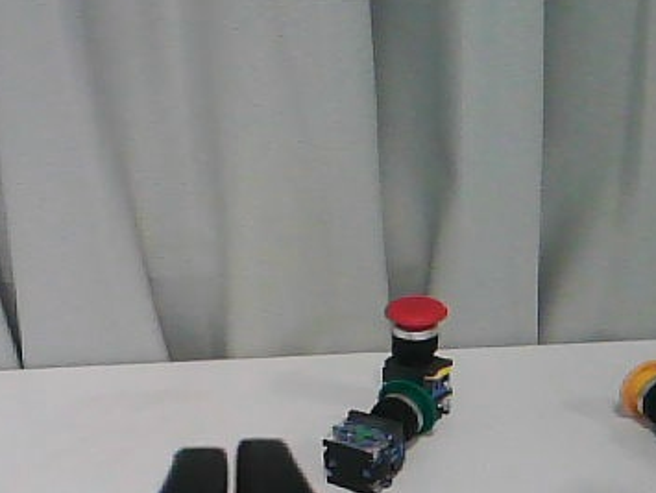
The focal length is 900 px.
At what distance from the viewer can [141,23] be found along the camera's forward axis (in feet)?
2.003

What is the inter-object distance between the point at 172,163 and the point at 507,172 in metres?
0.235

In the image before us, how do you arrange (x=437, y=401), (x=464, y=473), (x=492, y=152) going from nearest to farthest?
(x=464, y=473) < (x=437, y=401) < (x=492, y=152)

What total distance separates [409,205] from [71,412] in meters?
0.283

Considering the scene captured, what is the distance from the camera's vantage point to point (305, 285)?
670 mm

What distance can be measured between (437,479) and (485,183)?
0.212m

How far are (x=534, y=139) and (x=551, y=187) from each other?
52 millimetres

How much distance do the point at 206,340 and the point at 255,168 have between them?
15.4 centimetres

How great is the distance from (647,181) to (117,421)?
1.300 ft

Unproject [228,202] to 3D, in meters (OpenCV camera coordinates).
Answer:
(-0.071, -0.032, 0.646)

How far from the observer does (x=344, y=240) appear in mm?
656

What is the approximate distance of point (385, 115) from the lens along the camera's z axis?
2.091 ft

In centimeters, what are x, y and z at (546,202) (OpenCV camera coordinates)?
(15.6, -3.1, 66.9)

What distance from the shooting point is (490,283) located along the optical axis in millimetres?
673

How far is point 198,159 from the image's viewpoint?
25.37 inches

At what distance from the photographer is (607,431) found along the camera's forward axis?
1.871 feet

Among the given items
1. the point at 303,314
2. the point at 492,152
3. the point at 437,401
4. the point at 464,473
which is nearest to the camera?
the point at 464,473

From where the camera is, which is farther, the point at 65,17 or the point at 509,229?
the point at 509,229

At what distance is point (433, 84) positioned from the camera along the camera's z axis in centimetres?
61.7

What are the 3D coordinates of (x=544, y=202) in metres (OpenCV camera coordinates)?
(0.154, -0.031, 0.668)

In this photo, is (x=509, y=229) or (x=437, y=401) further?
(x=509, y=229)

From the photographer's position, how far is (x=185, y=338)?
2.311 feet
